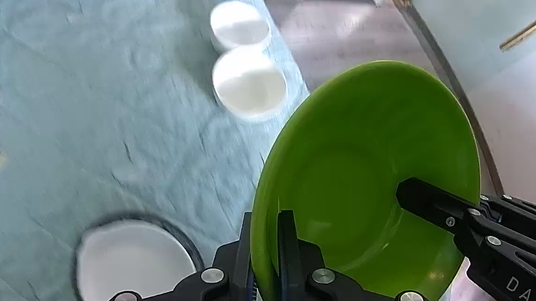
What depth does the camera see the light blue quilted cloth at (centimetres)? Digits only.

35.8

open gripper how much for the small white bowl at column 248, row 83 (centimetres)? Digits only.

12.0

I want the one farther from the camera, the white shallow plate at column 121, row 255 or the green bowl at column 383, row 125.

white shallow plate

